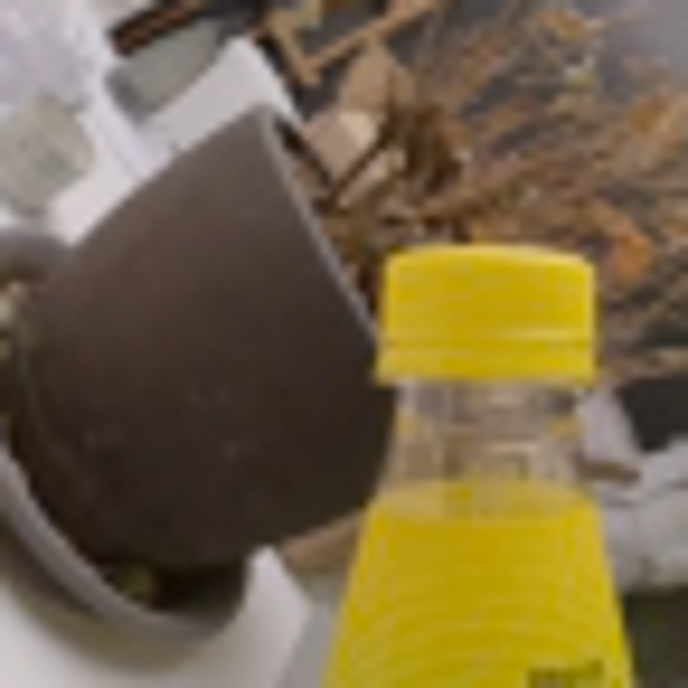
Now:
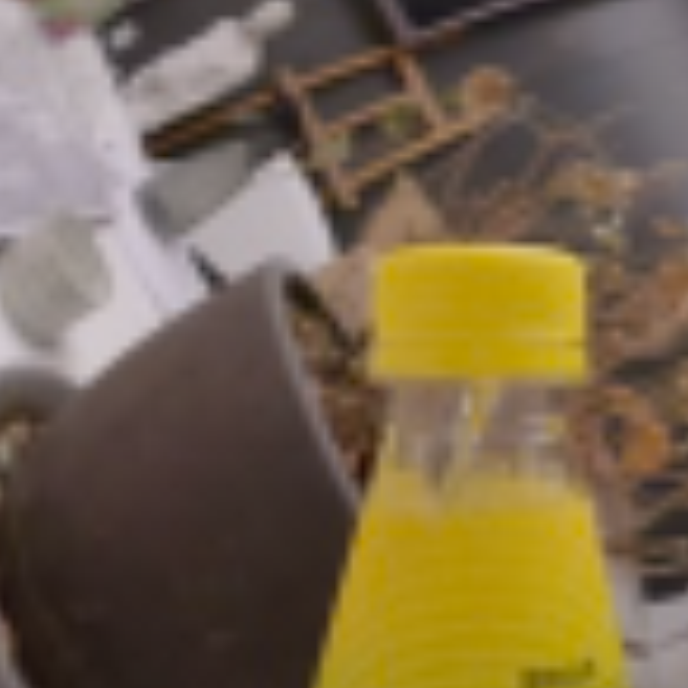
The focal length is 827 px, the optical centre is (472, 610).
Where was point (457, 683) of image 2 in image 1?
moved
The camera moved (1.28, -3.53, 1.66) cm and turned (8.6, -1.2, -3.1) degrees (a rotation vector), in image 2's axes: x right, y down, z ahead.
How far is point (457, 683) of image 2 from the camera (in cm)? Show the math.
In image 1: it moved, so can't triangulate
Depth ≈ 9.2 cm
